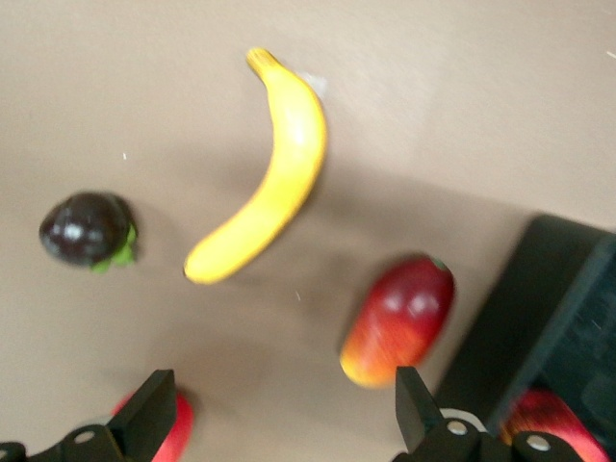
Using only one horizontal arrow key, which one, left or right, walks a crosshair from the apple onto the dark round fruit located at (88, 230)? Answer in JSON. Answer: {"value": "left"}
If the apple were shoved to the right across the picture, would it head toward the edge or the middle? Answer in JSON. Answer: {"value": "the edge"}
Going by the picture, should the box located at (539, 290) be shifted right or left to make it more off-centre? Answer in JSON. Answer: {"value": "right"}
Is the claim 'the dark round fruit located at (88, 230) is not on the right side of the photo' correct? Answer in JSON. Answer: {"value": "yes"}
